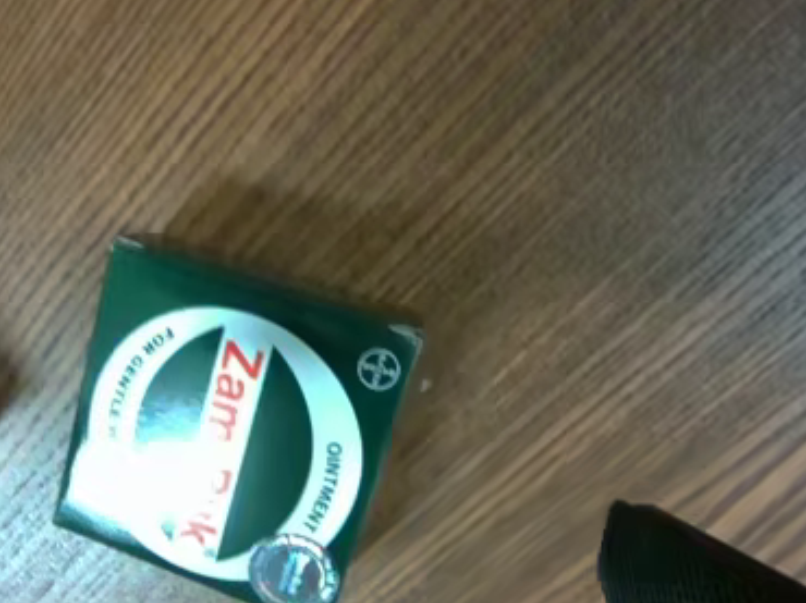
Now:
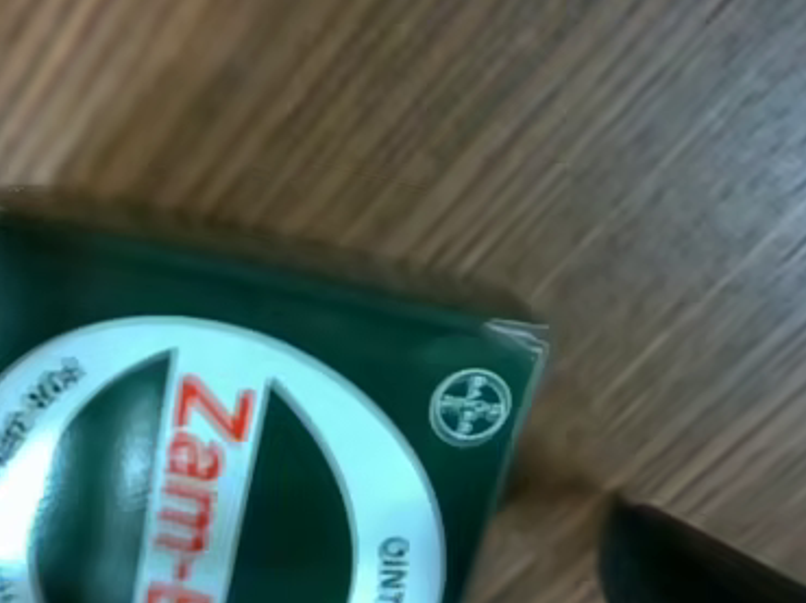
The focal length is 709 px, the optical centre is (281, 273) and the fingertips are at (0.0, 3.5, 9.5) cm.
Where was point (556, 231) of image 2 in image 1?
[458, 285]
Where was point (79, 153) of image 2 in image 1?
[179, 216]
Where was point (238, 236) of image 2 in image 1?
[267, 271]
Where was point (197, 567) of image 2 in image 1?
[225, 451]
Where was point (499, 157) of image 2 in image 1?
[426, 238]
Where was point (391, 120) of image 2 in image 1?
[362, 212]
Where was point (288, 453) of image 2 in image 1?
[279, 387]
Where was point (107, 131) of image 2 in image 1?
[197, 205]
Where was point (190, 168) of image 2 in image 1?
[245, 231]
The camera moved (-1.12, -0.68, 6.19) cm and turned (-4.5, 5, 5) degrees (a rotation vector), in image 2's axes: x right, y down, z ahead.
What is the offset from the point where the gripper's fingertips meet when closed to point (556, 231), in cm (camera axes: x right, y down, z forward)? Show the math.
In image 1: (458, 285)
Lens distortion: small
With the camera's turn undone = (458, 285) rotated by (4.5, -5, -5) degrees = (392, 217)
Parallax in x = 392 - 556 = -164 px
Pixels from centre = 392 - 281 = 111 px
Depth = (focal length · move right - pixels from centre · move ahead) / parallax = (709 · (-1.12) - 111 · 6.19) / (-164) = (-794.08 - 687.09) / (-164) = -1481.17 / (-164) = 9.0 cm
Right of the camera = (x - centre x) · depth / focal length = (556 - 281) · 9.0 / 709 = 3.5 cm
Down from the camera = (y - centre y) · depth / focal length = (231 - 273) · 9.0 / 709 = -0.5 cm
Offset = (right, down, depth) - fingertips = (3.5, -0.5, 9.0) - (0.0, 3.5, 9.5) = (3.5, -4.0, -0.5) cm
Between the fingers? no
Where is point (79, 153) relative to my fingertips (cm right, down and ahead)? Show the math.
In image 1: (179, 216)
Lens distortion: small
With the camera's turn undone = (179, 216) rotated by (4.5, -5, -5) degrees = (106, 170)
Parallax in x = 106 - 79 = 27 px
Pixels from centre = 106 - 281 = -175 px
Depth = (focal length · move right - pixels from centre · move ahead) / parallax = (709 · (-1.12) - (-175) · 6.19) / 27 = (-794.08 - (-1083.25)) / 27 = 289.17 / 27 = 10.7 cm
Right of the camera = (x - centre x) · depth / focal length = (79 - 281) · 10.7 / 709 = -3.0 cm
Down from the camera = (y - centre y) · depth / focal length = (153 - 273) · 10.7 / 709 = -1.8 cm
Offset = (right, down, depth) - fingertips = (-3.0, -1.8, 10.7) - (0.0, 3.5, 9.5) = (-3.0, -5.3, 1.2) cm
Between the fingers? no
